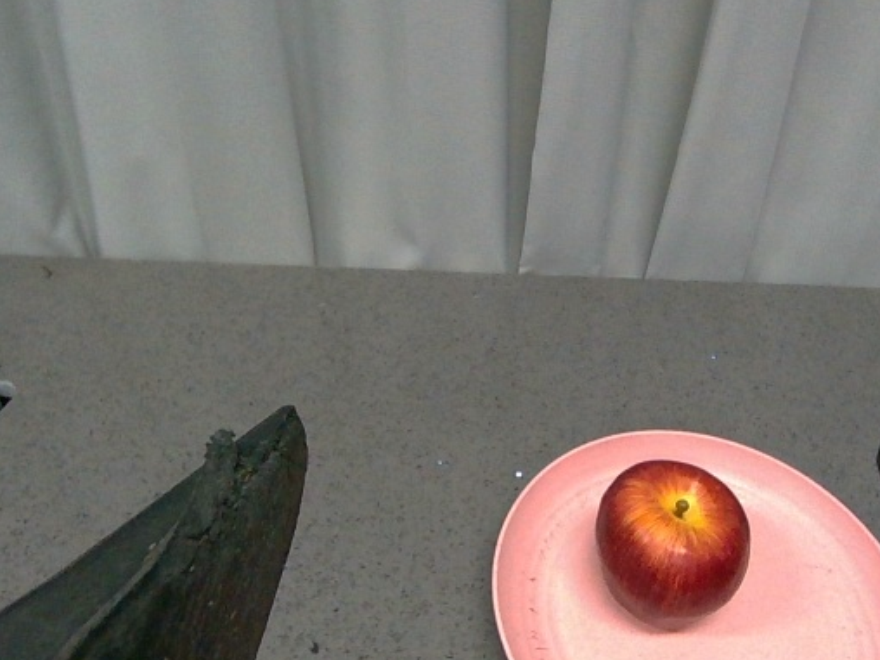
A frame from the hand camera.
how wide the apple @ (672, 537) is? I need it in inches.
3.0 inches

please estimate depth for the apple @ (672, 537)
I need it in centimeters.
34.0 centimeters

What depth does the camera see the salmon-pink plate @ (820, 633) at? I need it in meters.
0.370 meters

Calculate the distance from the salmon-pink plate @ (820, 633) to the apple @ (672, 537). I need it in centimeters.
11.1 centimeters

